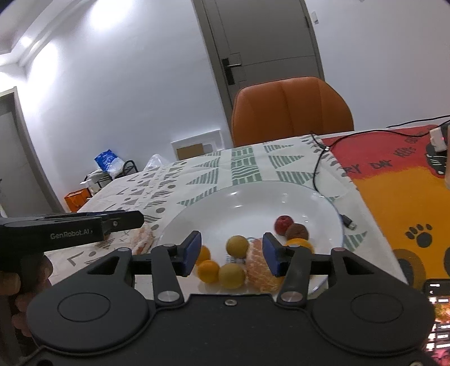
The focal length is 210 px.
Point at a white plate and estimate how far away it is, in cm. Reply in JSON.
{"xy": [247, 210], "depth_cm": 29.0}
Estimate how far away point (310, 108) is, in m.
0.74
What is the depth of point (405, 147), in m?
0.35
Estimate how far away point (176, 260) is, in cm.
9.1
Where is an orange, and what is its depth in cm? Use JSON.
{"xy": [208, 268], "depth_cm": 19.8}
